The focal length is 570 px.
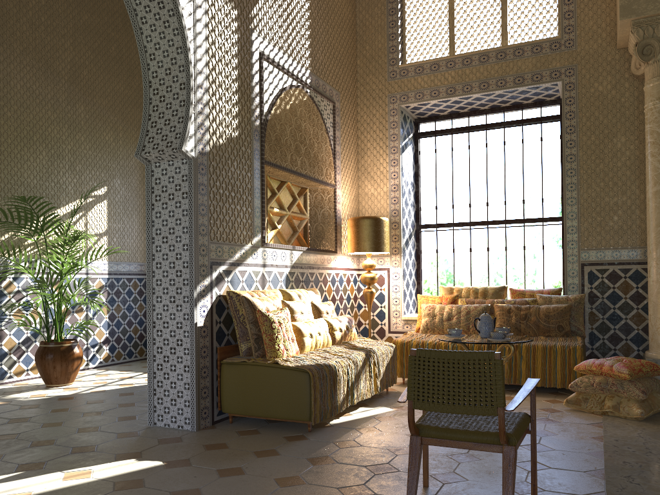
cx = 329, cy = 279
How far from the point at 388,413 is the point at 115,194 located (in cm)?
799

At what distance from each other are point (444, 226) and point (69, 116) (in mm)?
7621

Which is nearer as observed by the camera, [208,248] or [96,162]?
[208,248]

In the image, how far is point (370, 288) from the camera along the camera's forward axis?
10021mm

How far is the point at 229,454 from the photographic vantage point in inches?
219

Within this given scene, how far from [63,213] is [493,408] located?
31.9 feet

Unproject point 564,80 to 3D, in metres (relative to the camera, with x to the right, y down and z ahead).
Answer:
(3.88, -3.29, 9.45)

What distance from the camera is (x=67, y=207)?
11006 mm

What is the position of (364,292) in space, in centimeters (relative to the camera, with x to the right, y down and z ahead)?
(61, 23, 1002)

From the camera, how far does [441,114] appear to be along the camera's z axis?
1126 centimetres

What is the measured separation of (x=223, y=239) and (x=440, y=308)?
4211 mm

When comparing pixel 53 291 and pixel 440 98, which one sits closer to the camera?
pixel 53 291

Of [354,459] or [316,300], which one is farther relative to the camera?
[316,300]

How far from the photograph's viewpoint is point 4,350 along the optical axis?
386 inches

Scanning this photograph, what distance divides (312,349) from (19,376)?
5.91 metres

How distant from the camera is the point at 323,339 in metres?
7.68

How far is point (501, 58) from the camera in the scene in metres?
9.88

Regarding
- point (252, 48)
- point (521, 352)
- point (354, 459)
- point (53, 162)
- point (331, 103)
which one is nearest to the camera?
point (354, 459)

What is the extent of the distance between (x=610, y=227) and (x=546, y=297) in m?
1.52

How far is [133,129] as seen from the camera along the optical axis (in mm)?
12599

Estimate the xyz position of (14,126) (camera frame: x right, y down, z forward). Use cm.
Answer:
(-554, -268, 1003)

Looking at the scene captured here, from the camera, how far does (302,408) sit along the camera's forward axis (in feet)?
20.7

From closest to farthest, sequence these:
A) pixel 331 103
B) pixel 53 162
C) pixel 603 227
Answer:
pixel 603 227 < pixel 331 103 < pixel 53 162
